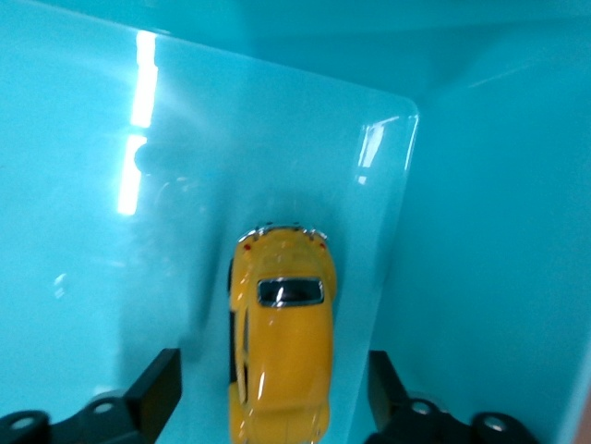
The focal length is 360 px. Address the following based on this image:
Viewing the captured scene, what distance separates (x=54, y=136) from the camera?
14.0 cm

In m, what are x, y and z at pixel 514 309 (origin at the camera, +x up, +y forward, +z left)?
(-0.026, 0.109, -0.066)

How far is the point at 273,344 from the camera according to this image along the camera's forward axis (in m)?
0.127

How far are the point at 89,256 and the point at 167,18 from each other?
0.328 feet

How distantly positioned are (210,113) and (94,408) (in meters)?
0.113

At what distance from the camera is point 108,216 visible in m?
0.150

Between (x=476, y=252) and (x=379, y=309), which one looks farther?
(x=379, y=309)

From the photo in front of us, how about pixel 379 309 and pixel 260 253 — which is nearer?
pixel 260 253

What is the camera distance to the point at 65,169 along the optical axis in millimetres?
143

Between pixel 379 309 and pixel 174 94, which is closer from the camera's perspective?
pixel 174 94

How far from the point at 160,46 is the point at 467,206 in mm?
135

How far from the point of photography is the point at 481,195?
12.7 centimetres

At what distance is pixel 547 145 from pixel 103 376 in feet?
0.636

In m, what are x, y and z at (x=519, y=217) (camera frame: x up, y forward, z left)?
(0.003, 0.111, -0.069)

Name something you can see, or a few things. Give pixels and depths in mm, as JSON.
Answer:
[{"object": "car", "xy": [282, 334], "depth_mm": 127}]

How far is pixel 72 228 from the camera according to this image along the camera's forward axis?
147 millimetres

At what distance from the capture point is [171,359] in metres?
0.142

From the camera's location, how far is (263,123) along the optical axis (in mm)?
155
